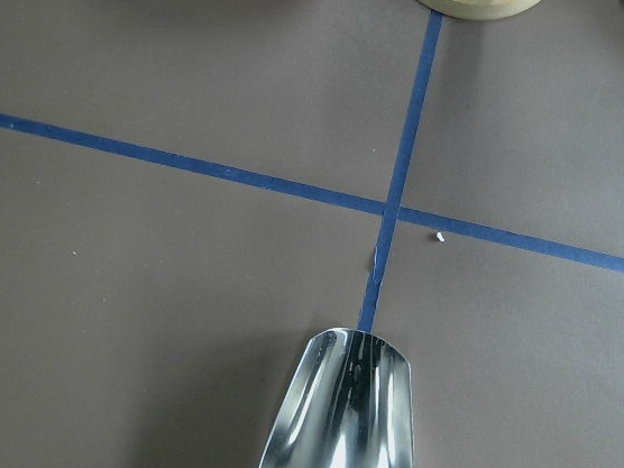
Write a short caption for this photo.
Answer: Metal scoop above a taped surface
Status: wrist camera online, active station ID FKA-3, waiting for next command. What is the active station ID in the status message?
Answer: The active station ID is FKA-3.
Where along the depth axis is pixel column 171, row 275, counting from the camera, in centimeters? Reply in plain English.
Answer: I'd estimate 37.1 centimeters.
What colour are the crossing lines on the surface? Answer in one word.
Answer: Blue
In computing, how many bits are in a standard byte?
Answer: Eight bits
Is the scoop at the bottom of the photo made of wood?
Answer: No, it looks like shiny metal.
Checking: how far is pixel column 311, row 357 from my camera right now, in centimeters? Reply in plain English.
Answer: Somewhere near 35.1 centimeters.
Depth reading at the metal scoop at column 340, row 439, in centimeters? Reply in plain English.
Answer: Estimated at 32.9 centimeters.
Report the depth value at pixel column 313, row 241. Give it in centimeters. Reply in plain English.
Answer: Looks like 37.4 centimeters.
